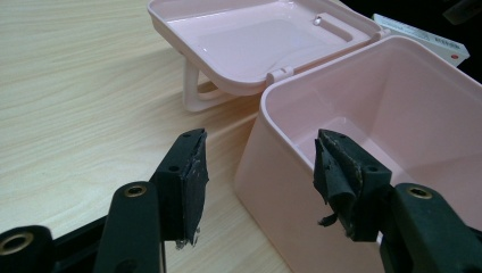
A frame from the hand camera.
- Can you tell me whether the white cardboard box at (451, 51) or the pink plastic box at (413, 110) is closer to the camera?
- the pink plastic box
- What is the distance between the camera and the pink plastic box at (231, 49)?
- 244 mm
